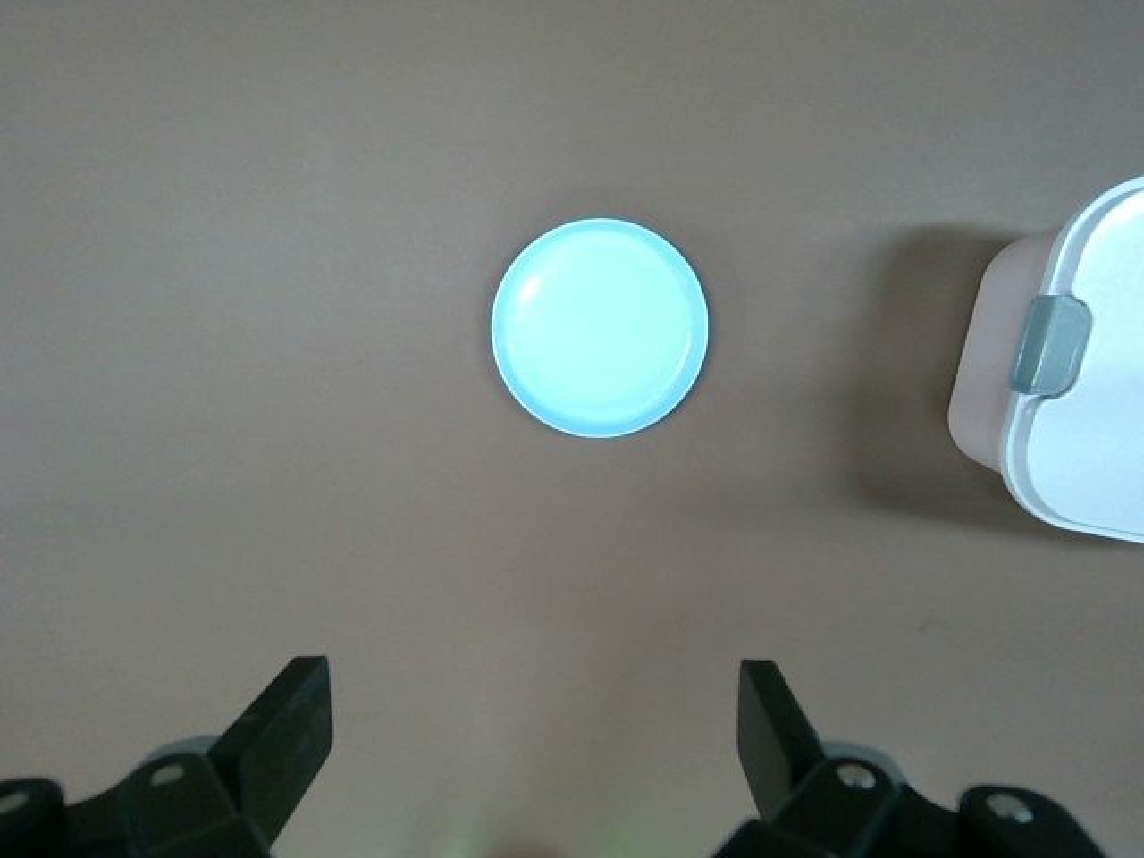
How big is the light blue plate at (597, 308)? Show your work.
Physical span ≈ 18.6 cm
Edges: (599, 218), (599, 437)
Span in the image = 437 − 218 = 219 px
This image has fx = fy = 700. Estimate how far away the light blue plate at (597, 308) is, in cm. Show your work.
Depth = focal length × physical span ÷ span in the image = 700 × 18.6 ÷ 219 = 59.5 cm
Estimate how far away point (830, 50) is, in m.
0.568
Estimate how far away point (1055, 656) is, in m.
0.654
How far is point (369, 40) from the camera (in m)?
0.576
